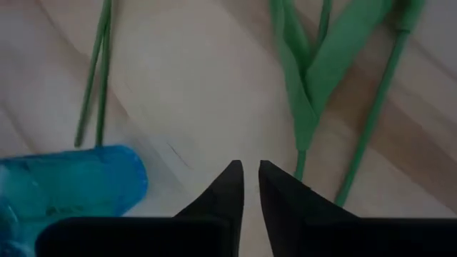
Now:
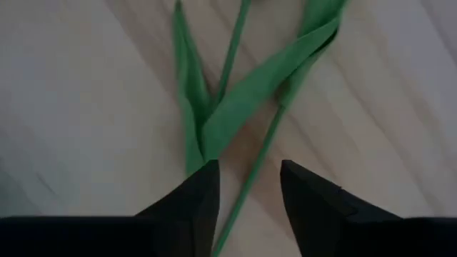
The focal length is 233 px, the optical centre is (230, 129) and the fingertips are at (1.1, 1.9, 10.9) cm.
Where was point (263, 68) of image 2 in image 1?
out of view
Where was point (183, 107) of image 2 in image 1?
[285, 59]
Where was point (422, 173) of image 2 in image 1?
out of view
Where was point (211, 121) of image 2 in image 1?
[315, 62]
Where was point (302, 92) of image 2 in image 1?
[430, 7]
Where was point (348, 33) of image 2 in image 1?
out of view
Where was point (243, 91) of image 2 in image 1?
[349, 19]
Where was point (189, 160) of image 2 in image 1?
[296, 113]
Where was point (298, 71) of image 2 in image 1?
out of view
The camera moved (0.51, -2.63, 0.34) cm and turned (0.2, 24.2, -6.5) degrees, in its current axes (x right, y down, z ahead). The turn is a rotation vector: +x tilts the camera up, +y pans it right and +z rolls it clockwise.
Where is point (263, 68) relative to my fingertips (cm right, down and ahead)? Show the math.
In image 1: out of view, so can't triangulate
Estimated depth ≈ 11.4 cm
Right of the camera = (x − centre x) × depth ÷ focal length = (263 − 230) × 11.4 ÷ 233 = 1.6 cm
Down from the camera = (y − centre y) × depth ÷ focal length = (68 − 129) × 11.4 ÷ 233 = -3.0 cm
From the fingertips = (right, down, depth) − fingertips = (1.6, -3.0, 11.4) − (1.1, 1.9, 10.9) = (0.5, -4.9, 0.5) cm
Is that point where the fingertips would close? no
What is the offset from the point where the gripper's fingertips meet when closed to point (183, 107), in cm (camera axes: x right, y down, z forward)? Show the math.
In image 1: (285, 59)
Lens distortion: small
Without the rotation = (285, 59) rotated by (-0.2, -24.2, 6.5) degrees = (193, 62)
Shift in y = 62 − 107 = -45 px
Pixels from centre = 62 − 129 = -67 px
Depth = (focal length × move down − pixels from centre × move ahead) ÷ shift = (233 × (-2.63) − (-67) × 0.34) ÷ (-45) = (-612.79 − (-22.78)) ÷ (-45) = -590.01 ÷ (-45) = 13.1 cm
Right of the camera = (x − centre x) × depth ÷ focal length = (183 − 230) × 13.1 ÷ 233 = -2.6 cm
Down from the camera = (y − centre y) × depth ÷ focal length = (107 − 129) × 13.1 ÷ 233 = -1.2 cm
From the fingertips = (right, down, depth) − fingertips = (-2.6, -1.2, 13.1) − (1.1, 1.9, 10.9) = (-3.7, -3.1, 2.2) cm
Is that point where the fingertips would close? no
